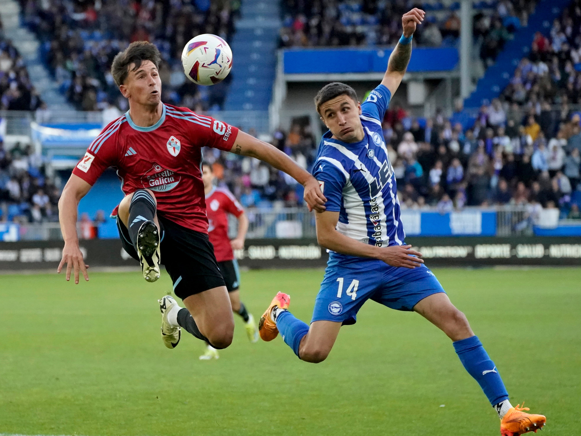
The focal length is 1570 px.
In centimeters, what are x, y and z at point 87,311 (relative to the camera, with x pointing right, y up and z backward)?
(-363, -167, -2807)

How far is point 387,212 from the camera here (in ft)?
38.7

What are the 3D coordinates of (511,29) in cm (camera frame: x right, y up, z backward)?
(848, 721, -6027)

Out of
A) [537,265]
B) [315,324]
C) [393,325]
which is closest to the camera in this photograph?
[315,324]

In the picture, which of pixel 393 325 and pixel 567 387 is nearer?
pixel 567 387

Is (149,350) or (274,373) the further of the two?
(149,350)

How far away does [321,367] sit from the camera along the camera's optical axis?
1766cm

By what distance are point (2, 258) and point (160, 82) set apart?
3275 cm

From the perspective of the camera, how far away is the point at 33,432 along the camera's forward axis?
11.8 meters

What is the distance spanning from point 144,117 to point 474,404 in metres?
4.03

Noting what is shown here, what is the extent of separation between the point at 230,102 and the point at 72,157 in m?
10.2

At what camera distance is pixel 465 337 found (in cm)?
1104

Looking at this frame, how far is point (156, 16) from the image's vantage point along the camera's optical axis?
62.9 meters

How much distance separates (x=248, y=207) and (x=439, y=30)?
59.7 ft

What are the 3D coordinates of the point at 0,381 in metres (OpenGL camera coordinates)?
(-2.94, -1.66, -15.90)

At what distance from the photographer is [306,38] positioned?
6091 centimetres

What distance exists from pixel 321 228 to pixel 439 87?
161 feet

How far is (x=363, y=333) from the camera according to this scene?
22.6 metres

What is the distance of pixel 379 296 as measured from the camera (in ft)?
38.6

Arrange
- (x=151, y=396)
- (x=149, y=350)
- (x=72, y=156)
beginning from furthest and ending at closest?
(x=72, y=156), (x=149, y=350), (x=151, y=396)

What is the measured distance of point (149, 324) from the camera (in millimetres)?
24800

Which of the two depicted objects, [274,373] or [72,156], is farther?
[72,156]

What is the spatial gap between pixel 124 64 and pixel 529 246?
105 ft
